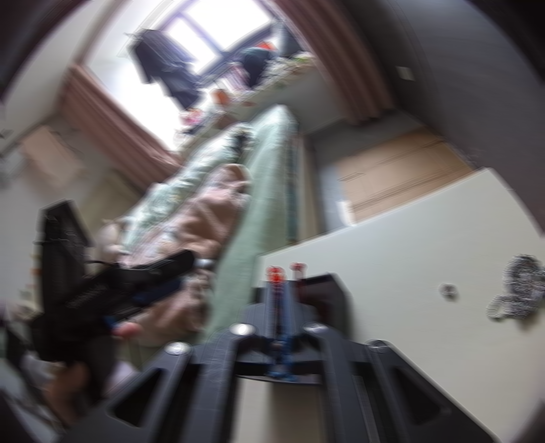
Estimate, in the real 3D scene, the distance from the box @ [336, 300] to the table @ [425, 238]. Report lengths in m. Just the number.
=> 0.14
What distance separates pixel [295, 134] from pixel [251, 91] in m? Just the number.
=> 0.64
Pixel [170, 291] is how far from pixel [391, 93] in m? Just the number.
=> 1.82
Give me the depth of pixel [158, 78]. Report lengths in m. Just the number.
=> 1.41
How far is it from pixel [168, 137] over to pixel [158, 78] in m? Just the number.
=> 0.69
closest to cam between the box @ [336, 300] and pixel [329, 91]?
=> box @ [336, 300]
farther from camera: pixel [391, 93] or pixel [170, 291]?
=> pixel [391, 93]
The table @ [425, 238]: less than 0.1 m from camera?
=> No.
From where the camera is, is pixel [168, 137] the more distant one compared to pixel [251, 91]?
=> Yes.
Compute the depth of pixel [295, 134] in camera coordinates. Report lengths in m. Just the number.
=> 1.21
